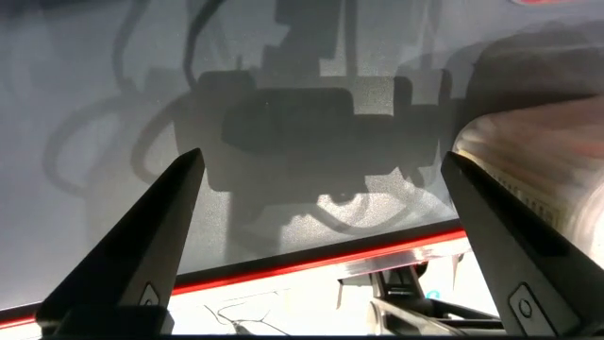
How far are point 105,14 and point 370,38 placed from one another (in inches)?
4.43

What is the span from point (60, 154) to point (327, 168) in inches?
5.00

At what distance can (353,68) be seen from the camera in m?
0.138

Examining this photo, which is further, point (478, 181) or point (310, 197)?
point (310, 197)

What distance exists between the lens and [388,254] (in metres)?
0.167

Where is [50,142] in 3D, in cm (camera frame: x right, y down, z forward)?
(-11.6, -1.6, 14.7)

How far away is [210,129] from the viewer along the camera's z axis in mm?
146

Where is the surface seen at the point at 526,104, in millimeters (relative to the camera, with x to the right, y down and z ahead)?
(109, -34, 147)

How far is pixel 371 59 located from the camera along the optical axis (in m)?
0.137

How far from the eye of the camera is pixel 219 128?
14.6 centimetres

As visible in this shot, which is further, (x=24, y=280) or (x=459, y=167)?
(x=24, y=280)

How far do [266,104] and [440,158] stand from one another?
0.088m

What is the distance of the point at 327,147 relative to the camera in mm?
150

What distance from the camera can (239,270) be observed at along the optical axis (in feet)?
0.547

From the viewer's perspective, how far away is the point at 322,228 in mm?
162

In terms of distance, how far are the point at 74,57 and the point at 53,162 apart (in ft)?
0.169

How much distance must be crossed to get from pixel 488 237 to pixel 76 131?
17.4cm

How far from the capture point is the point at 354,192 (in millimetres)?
156

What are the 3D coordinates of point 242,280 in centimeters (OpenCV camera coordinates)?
(-2.9, 5.5, 16.5)

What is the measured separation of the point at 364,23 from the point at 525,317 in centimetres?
11.9
